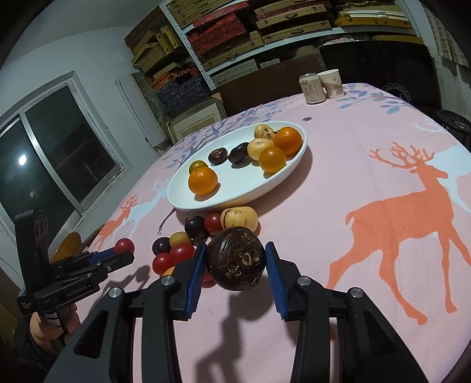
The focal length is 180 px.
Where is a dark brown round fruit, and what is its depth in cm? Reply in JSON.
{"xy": [235, 262], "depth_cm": 10.4}
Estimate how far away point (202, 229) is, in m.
0.219
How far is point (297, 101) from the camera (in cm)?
50.3
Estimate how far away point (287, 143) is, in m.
0.246
